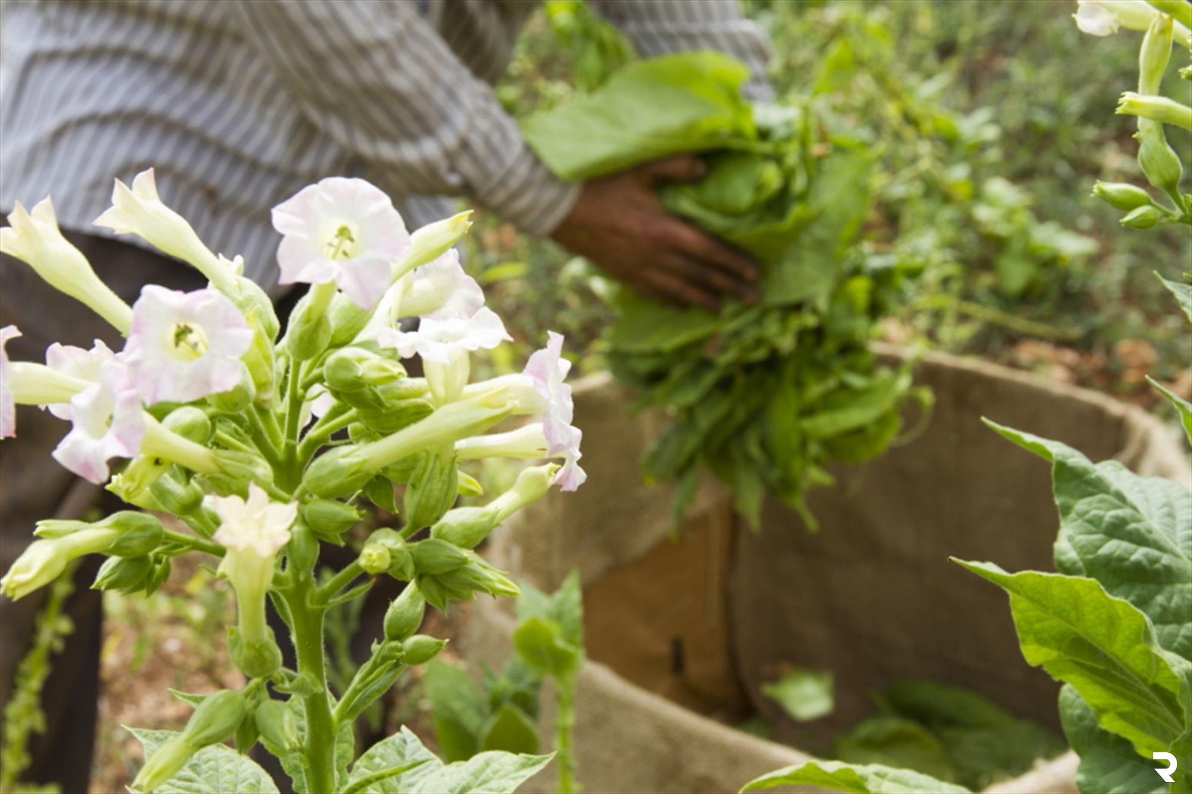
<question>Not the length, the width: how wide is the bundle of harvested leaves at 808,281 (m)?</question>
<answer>My estimate is 0.251 m.</answer>
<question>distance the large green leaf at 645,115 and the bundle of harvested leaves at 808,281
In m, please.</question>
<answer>~0.213 m</answer>
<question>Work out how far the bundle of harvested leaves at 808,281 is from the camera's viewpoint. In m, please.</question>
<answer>It's 1.682 m away.</answer>
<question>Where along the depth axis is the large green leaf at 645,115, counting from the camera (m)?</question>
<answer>Maybe 1.647 m.</answer>
